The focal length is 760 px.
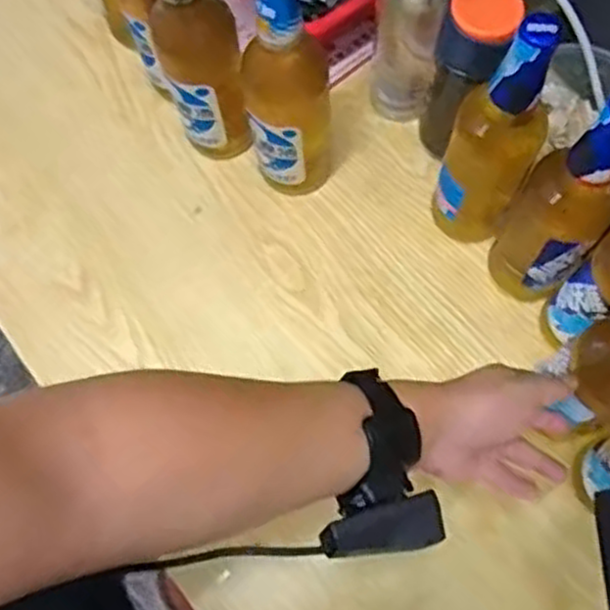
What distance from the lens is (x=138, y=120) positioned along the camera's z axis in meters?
0.780

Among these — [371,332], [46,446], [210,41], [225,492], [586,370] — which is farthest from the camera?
[371,332]

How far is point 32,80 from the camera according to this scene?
823 mm

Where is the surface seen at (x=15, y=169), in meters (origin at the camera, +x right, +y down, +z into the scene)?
(-0.297, -0.139, 0.784)

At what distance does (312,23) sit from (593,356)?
40.6cm

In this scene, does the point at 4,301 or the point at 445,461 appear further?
the point at 4,301

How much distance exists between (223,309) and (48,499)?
16.31 inches

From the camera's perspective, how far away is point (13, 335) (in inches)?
28.01

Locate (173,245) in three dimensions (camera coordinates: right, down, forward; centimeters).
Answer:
(-12.6, -5.8, 73.5)

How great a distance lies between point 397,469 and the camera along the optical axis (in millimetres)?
453

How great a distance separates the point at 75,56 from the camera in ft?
2.720

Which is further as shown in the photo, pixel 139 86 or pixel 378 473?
pixel 139 86

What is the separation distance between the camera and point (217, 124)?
71.2 centimetres

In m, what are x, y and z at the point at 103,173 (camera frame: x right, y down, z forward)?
(-0.203, -0.133, 0.769)

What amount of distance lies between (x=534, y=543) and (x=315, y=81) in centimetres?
41.8

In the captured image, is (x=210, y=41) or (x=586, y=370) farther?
(x=210, y=41)

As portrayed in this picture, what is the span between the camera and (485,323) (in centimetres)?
71.5

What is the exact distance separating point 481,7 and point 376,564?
458 mm

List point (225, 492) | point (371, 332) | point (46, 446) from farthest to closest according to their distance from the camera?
point (371, 332), point (225, 492), point (46, 446)

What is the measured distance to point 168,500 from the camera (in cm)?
36.1

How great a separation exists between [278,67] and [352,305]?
24.5cm

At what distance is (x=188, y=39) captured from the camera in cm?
61.0

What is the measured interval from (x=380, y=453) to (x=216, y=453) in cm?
11.4
